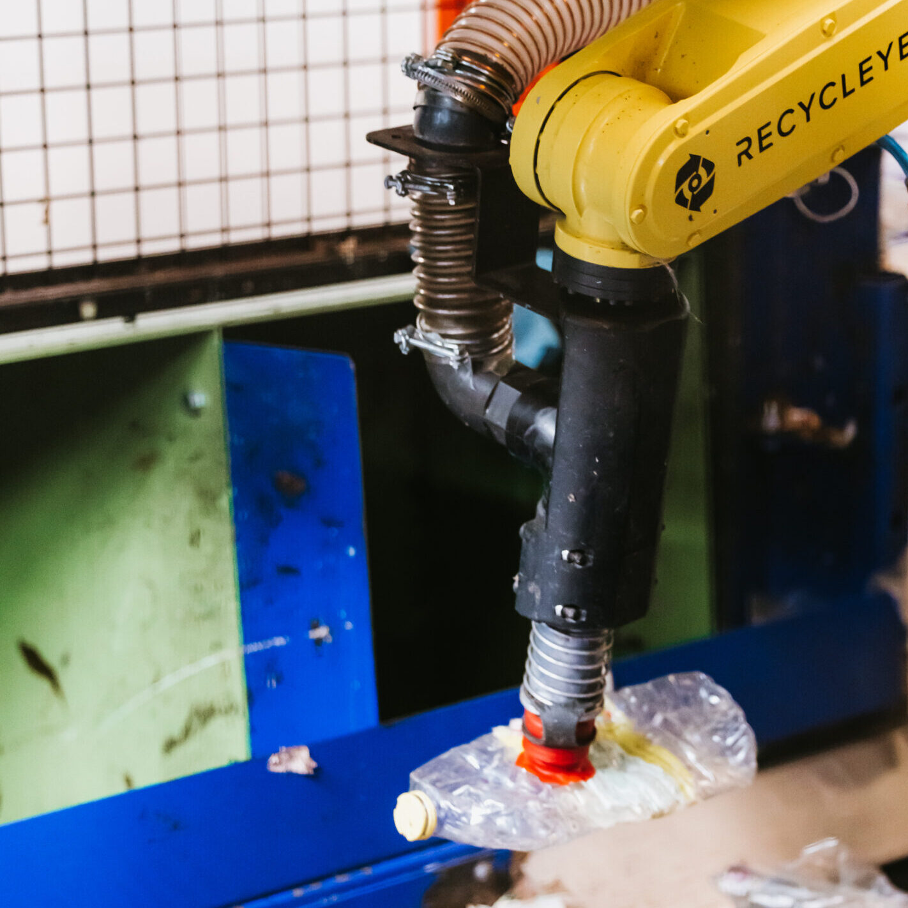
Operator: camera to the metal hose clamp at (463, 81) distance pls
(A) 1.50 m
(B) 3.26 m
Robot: A
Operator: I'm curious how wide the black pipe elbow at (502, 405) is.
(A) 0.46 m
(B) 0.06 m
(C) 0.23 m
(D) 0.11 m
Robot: B
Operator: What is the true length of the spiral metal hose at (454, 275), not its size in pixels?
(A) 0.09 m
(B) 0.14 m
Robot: B
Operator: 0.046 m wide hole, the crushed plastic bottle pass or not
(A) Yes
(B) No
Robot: B
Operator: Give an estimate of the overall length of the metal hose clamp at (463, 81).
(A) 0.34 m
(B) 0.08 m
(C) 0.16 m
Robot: B
